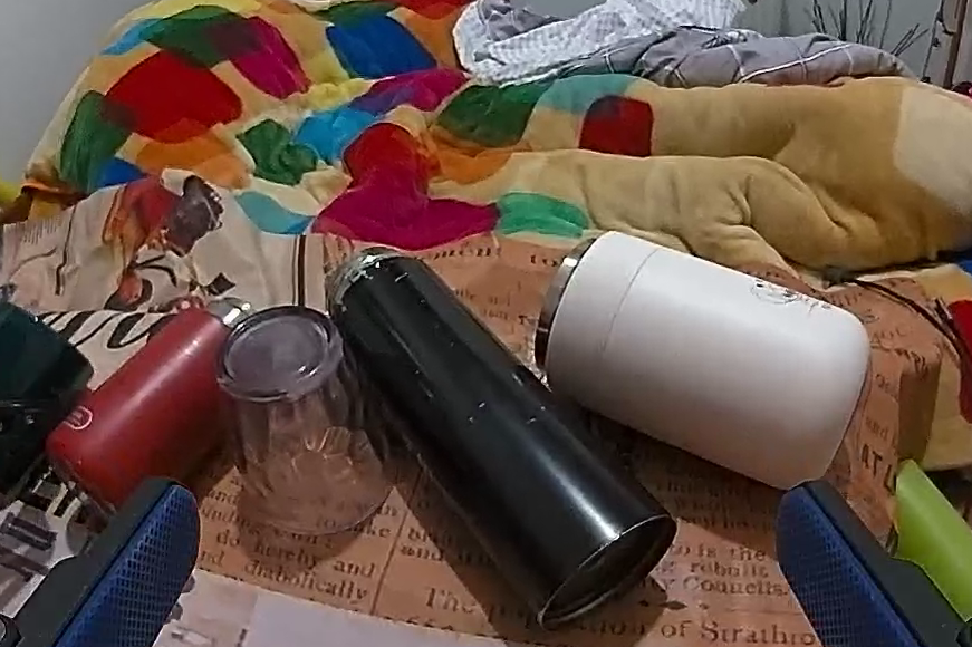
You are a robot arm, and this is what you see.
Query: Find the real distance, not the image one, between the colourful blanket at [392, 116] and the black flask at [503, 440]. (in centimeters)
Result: about 64.0 cm
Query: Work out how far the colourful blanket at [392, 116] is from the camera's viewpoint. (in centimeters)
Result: about 82.8 cm
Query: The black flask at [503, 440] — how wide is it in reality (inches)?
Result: about 2.4 in
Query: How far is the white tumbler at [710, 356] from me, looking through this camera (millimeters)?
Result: about 275 mm
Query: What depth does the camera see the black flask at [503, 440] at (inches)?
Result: about 10.3 in
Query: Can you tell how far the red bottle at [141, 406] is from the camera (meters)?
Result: about 0.294 m
